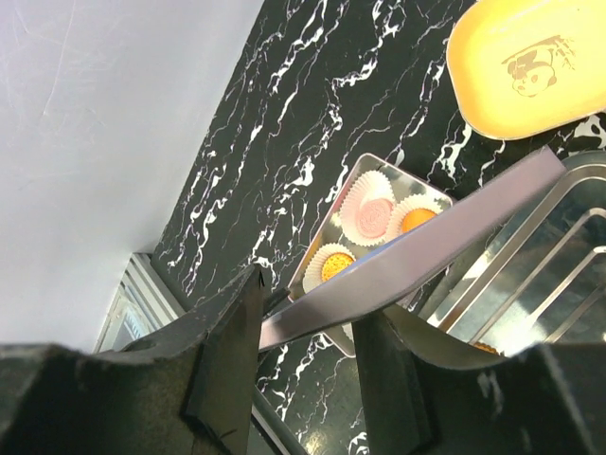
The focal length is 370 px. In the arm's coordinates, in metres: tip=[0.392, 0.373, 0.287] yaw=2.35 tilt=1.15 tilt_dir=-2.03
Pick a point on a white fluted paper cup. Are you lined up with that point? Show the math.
White fluted paper cup: pixel (366, 208)
Where the gripper would land if lowered vertically: (469, 287)
Gap right in the picture ~ -0.102 m
Gap up in the picture ~ 0.091 m
Picture right, in the arm's axes = (cos(yaw), sin(yaw)) = (cos(2.35), sin(2.35)) = (-0.703, 0.711)
Picture up, in the arm's axes = (-sin(yaw), cos(yaw)) = (-0.711, -0.703)
Move = gap right * picture right + gap up * picture up = -0.102 * (-0.703, 0.711) + 0.091 * (-0.711, -0.703) = (0.007, -0.136) m
New position = tip + move = (0.392, 0.373) + (0.007, -0.136) = (0.399, 0.237) m
Length of the move = sqrt(0.007**2 + (-0.136)**2) = 0.136 m
Lined up (within 0.02 m)? 0.136 >= 0.02, so no
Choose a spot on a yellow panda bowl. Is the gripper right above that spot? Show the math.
Yellow panda bowl: pixel (526, 59)
Where the gripper would land if lowered vertically: (469, 287)
Gap right in the picture ~ 0.069 m
Gap up in the picture ~ 0.210 m
Picture right, in the arm's axes = (cos(yaw), sin(yaw)) = (cos(2.35), sin(2.35)) = (-0.703, 0.711)
Picture up, in the arm's axes = (-sin(yaw), cos(yaw)) = (-0.711, -0.703)
Move = gap right * picture right + gap up * picture up = 0.069 * (-0.703, 0.711) + 0.210 * (-0.711, -0.703) = (-0.198, -0.099) m
New position = tip + move = (0.392, 0.373) + (-0.198, -0.099) = (0.194, 0.274) m
Length of the move = sqrt((-0.198)**2 + (-0.099)**2) = 0.221 m
Lined up (within 0.02 m)? 0.221 >= 0.02, so no
